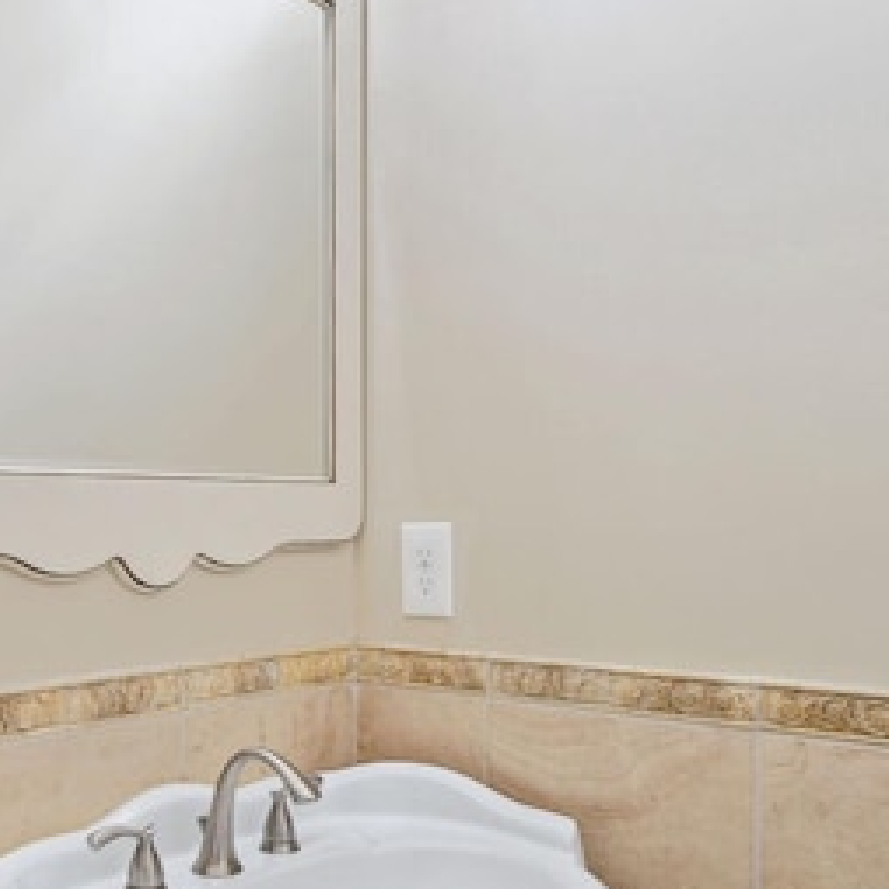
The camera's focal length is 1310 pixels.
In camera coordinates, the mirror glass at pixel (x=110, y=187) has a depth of 1.21 metres.
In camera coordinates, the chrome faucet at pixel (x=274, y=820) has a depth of 1.21 metres.
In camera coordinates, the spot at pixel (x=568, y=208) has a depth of 1.26 metres.
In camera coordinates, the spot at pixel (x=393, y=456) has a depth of 1.42 metres.
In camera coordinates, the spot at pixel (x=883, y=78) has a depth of 1.07 metres.
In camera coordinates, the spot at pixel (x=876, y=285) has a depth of 1.07 metres.
